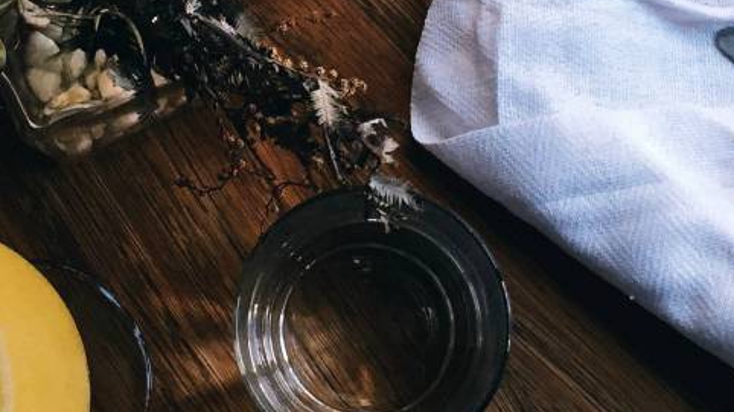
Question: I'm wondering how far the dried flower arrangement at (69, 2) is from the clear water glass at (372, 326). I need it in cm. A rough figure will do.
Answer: roughly 14 cm

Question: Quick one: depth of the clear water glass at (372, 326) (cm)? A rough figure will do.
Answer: roughly 51 cm

